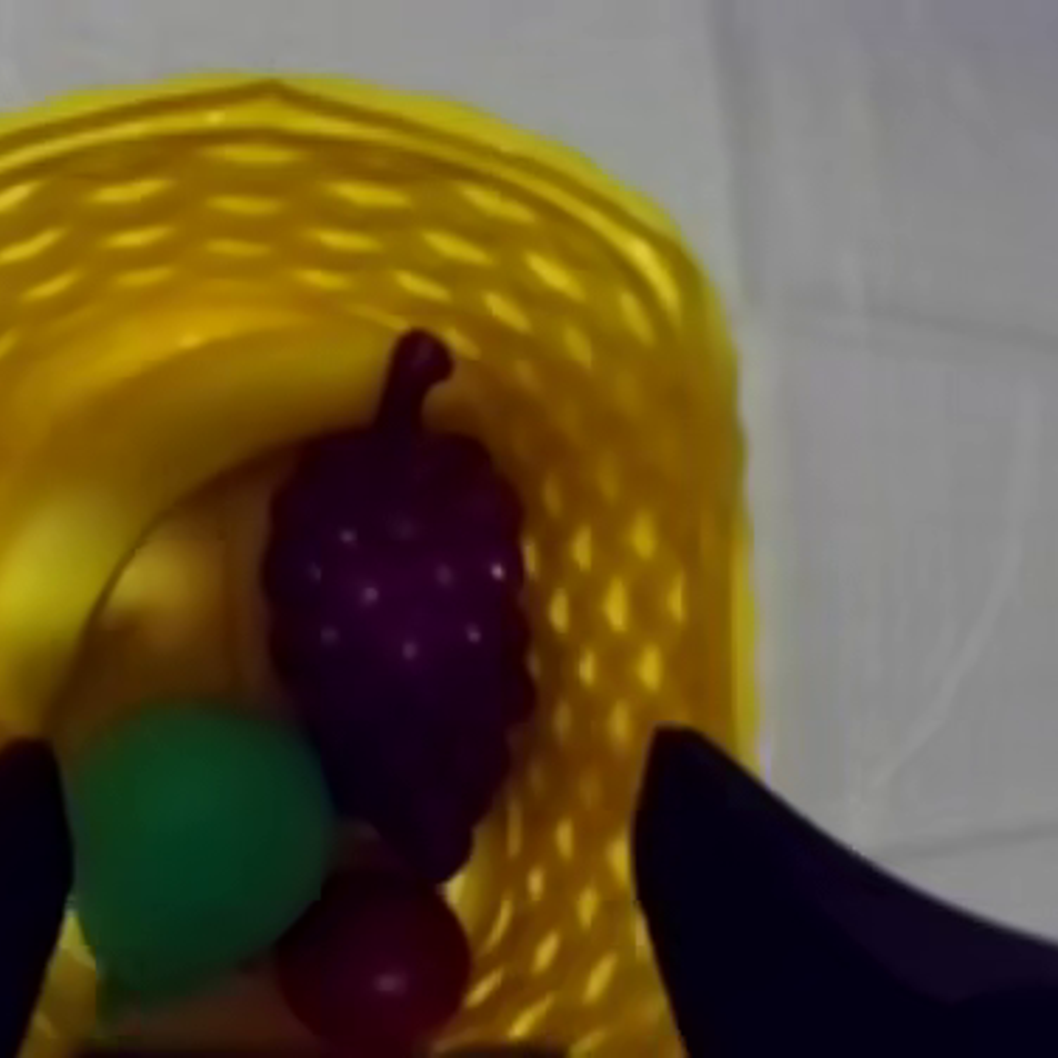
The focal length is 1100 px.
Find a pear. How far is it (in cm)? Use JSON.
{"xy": [192, 848], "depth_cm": 21.0}
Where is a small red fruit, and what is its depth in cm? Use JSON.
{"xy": [372, 966], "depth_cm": 21.6}
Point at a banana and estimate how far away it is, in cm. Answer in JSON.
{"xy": [54, 564], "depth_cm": 23.7}
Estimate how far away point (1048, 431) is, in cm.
32.6
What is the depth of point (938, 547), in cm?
31.3
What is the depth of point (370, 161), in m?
0.19
